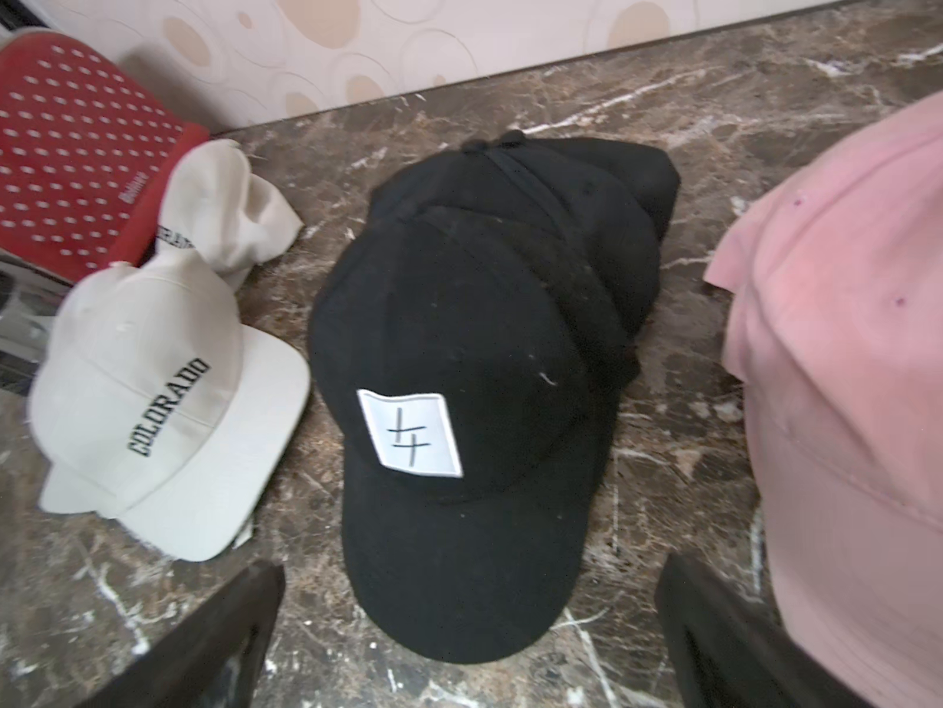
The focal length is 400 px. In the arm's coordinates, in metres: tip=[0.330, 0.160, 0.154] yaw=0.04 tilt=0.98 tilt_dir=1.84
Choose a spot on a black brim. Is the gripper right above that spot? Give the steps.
Black brim: at (460, 571)
Where the gripper would land: (556, 574)
Error right in the picture: about -0.051 m
Error up in the picture: about 0.001 m
Picture right, in the arm's axes = (cos(yaw), sin(yaw)) = (cos(0.04), sin(0.04)) = (0.999, 0.040)
Picture up, in the arm's axes = (-sin(yaw), cos(yaw)) = (-0.040, 0.999)
Move = error right * picture right + error up * picture up = -0.051 * (0.999, 0.040) + 0.001 * (-0.040, 0.999) = (-0.051, -0.001) m
Goal = tip + move = (0.330, 0.160) + (-0.051, -0.001) = (0.279, 0.159) m
Length of the move = sqrt((-0.051)^2 + (-0.001)^2) = 0.051 m
Lined up (within 0.02 m)? 0.051 >= 0.02, so no
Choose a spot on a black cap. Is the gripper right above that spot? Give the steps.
Black cap: at (484, 303)
Where the gripper would land: (556, 574)
Error right in the picture: about -0.009 m
Error up in the picture: about 0.099 m
Picture right, in the arm's axes = (cos(yaw), sin(yaw)) = (cos(0.04), sin(0.04)) = (0.999, 0.040)
Picture up, in the arm's axes = (-sin(yaw), cos(yaw)) = (-0.040, 0.999)
Move = error right * picture right + error up * picture up = -0.009 * (0.999, 0.040) + 0.099 * (-0.040, 0.999) = (-0.013, 0.099) m
Goal = tip + move = (0.330, 0.160) + (-0.013, 0.099) = (0.317, 0.259) m
Length of the move = sqrt((-0.013)^2 + 0.099^2) = 0.100 m
Lined up (within 0.02 m)? 0.100 >= 0.02, so no
